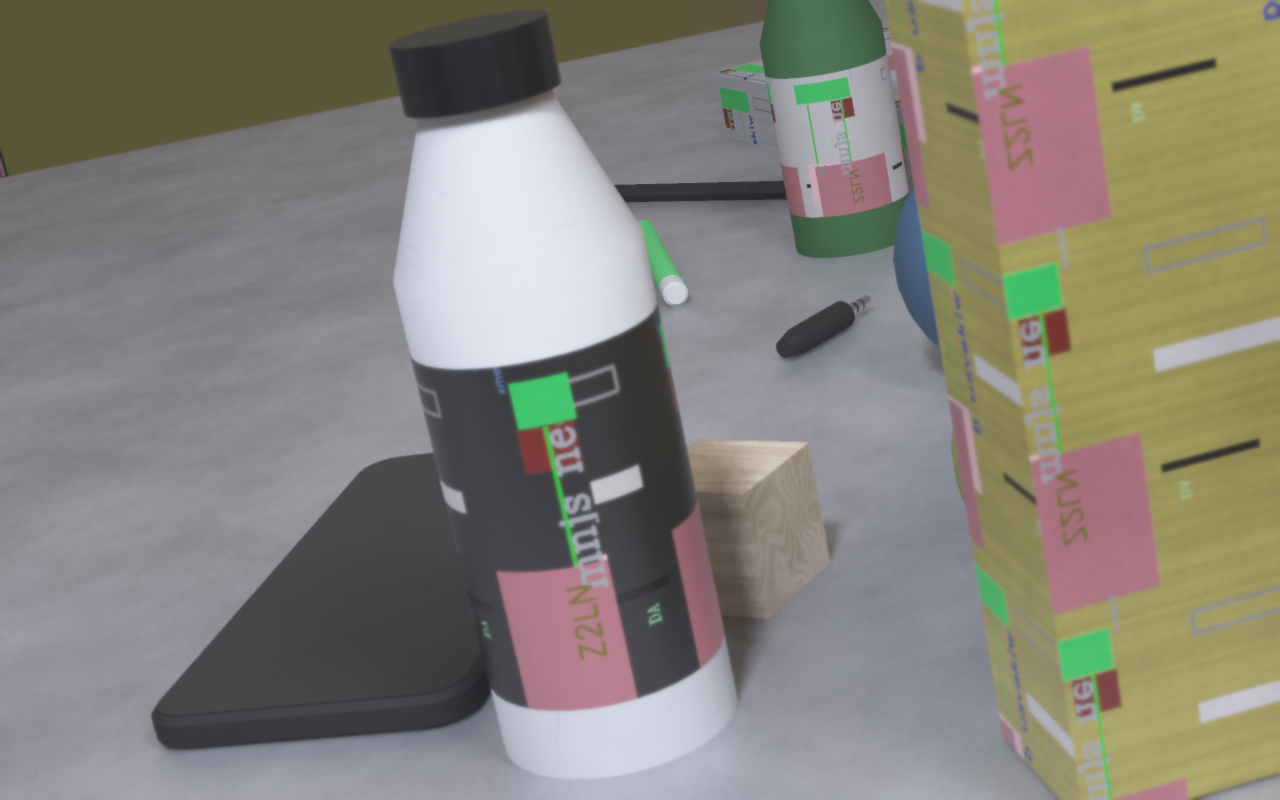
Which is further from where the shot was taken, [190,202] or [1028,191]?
[190,202]

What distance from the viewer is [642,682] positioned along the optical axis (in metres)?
0.407

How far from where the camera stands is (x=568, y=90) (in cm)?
120.7

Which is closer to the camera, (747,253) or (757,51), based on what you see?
(747,253)

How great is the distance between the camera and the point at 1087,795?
357 mm

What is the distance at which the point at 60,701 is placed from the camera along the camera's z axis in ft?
1.649

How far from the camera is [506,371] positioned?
387mm

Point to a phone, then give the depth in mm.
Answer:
[343, 629], 488 mm

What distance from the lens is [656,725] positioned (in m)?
0.411

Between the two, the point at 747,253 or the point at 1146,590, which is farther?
the point at 747,253

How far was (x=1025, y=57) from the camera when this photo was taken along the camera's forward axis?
321 mm

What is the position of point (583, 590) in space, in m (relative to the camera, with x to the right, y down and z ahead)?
(-0.011, 0.036, 0.400)

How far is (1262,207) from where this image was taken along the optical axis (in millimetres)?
335

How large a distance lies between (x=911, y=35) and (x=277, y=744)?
21.2 cm

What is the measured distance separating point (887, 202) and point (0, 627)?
13.35 inches

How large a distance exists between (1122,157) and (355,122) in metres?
0.961

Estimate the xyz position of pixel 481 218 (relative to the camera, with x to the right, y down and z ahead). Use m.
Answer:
(-0.029, -0.033, 0.383)

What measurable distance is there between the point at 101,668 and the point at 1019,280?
28.0cm

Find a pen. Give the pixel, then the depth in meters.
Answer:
(663, 267), 0.746 meters
